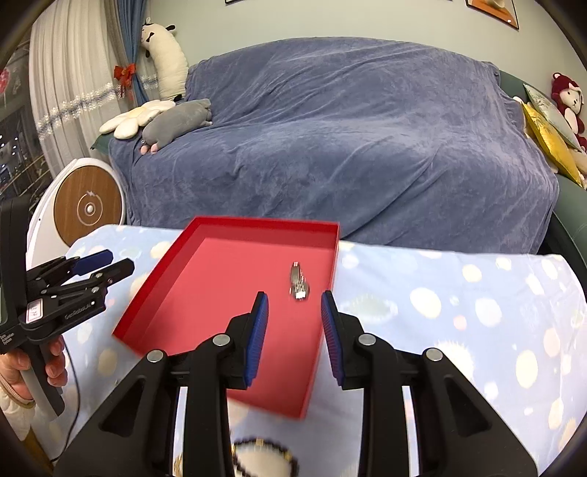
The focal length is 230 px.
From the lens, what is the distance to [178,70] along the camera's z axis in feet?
3.93

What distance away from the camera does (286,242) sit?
1.133 ft

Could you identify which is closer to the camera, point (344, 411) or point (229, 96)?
point (344, 411)

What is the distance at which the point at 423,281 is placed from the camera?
0.889ft

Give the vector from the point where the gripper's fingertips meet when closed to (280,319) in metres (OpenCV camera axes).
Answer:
(-0.017, 0.060, 0.129)

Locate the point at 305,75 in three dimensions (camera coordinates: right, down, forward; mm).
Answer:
(60, -809, 911)

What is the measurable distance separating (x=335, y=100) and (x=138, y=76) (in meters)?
1.49

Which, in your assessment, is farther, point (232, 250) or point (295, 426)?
point (232, 250)

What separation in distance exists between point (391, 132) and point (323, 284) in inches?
27.78

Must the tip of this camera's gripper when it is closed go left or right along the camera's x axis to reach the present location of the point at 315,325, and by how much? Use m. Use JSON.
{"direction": "right", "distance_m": 0.024}

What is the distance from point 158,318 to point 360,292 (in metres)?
0.28

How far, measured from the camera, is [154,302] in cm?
27.3

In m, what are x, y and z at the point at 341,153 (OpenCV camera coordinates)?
(0.155, -0.274, 0.688)

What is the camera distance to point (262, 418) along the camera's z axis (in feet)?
0.56

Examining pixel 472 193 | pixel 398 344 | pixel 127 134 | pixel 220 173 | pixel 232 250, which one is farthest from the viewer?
pixel 127 134

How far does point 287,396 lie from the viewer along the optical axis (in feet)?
0.61

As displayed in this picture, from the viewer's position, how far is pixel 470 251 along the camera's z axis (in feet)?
2.10

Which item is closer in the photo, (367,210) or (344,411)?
(344,411)

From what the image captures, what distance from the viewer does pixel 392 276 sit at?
11.17 inches

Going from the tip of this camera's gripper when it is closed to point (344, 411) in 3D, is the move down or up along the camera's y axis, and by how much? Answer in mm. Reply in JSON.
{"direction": "down", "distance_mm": 131}

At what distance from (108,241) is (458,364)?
2.322ft

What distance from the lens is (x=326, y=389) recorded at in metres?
0.19

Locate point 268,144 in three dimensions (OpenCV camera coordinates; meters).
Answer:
(-0.093, -0.343, 0.770)

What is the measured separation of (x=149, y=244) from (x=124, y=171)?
0.93m

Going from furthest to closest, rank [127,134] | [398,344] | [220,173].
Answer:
1. [127,134]
2. [220,173]
3. [398,344]

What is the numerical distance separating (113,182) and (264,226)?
1.14m

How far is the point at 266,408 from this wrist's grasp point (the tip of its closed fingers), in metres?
0.14
